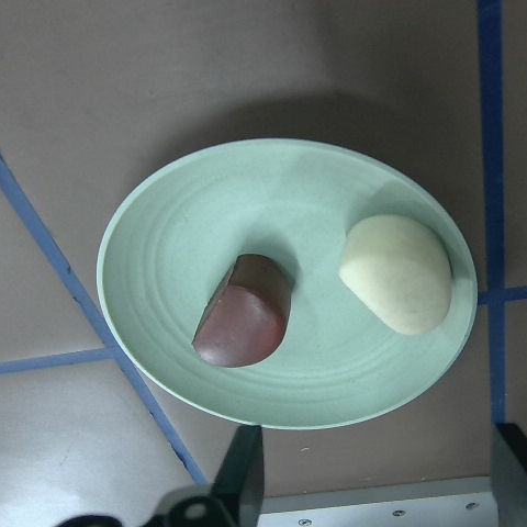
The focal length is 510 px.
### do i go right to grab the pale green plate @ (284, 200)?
nope

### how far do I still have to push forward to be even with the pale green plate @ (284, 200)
about 4.1 inches

